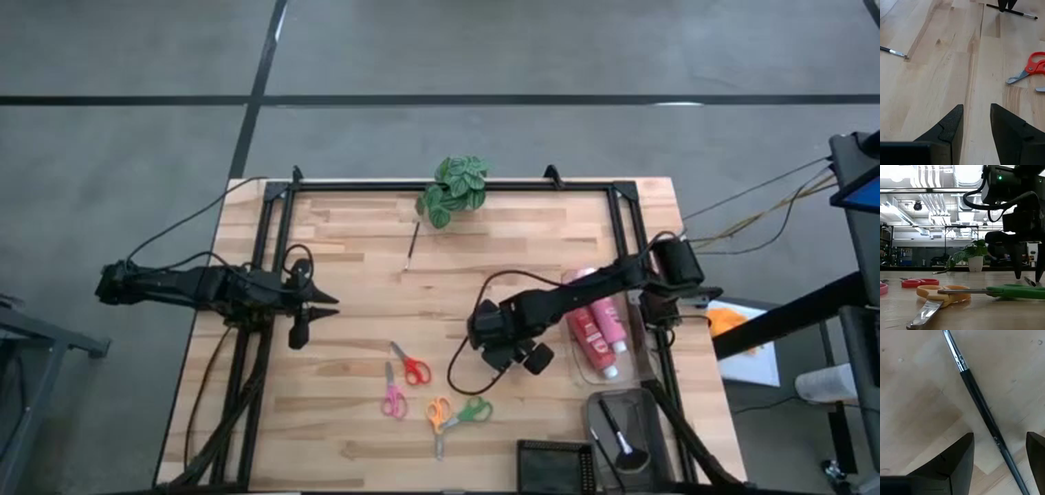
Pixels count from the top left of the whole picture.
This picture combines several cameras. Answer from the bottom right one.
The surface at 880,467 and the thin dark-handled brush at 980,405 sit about 3 inches from each other.
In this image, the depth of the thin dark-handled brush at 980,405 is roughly 4 inches.
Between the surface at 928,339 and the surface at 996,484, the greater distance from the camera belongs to the surface at 996,484.
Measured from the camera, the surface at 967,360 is 4 inches away.
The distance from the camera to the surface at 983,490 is 5 inches.
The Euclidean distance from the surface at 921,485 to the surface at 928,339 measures 3 inches.
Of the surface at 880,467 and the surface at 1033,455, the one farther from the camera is the surface at 880,467.
